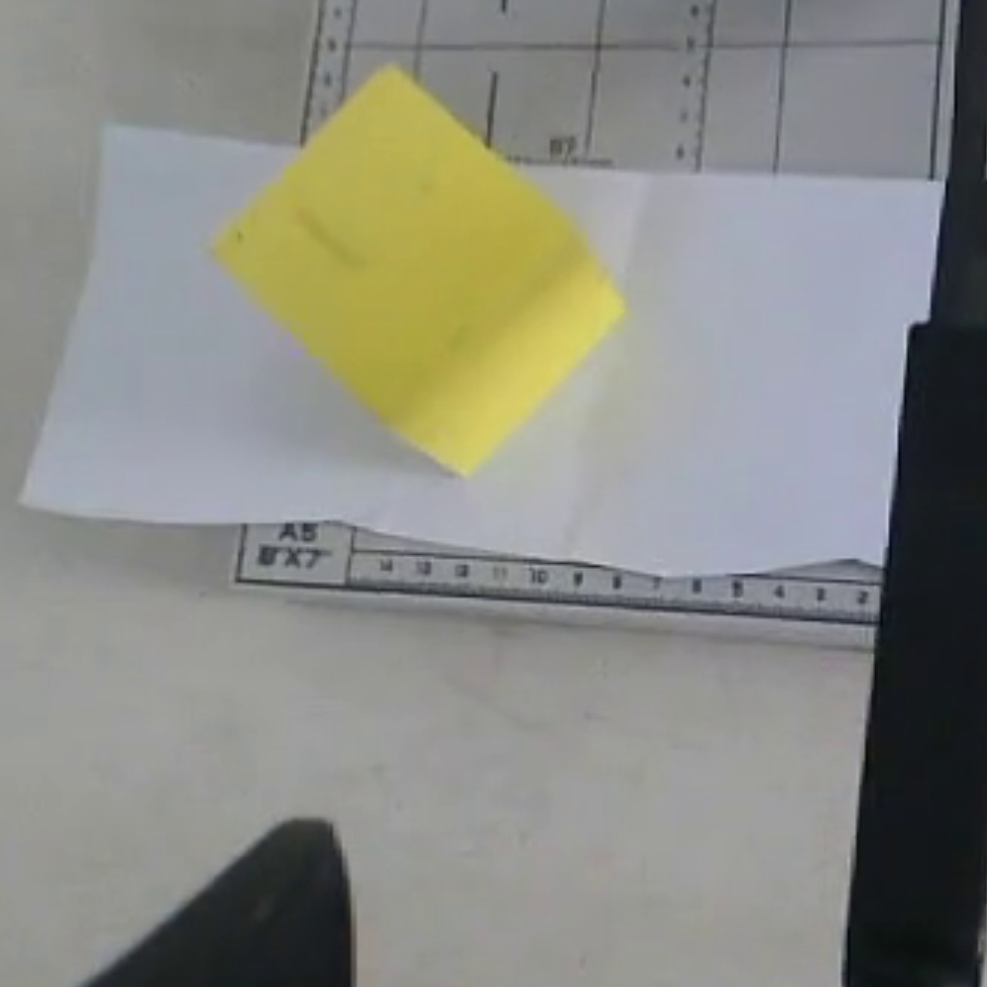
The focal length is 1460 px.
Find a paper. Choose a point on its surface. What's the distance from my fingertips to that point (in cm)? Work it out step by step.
Where the fingertips would meet: at (699, 930), depth ~ 12.1 cm
Paper: at (447, 289), depth ~ 32.5 cm
Ahead = object depth - fingertip depth = 32.5 - 12.1 = 20.4 cm
Right of the fingertips ~ -5.6 cm
Down from the fingertips ~ -8.4 cm
Straight-line distance = sqrt(ahead**2 + right**2 + down**2) = sqrt(20.4**2 + (-5.6)**2 + (-8.4)**2) = 22.8 cm
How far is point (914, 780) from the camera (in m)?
0.193
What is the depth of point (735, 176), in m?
0.382
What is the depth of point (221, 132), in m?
0.458
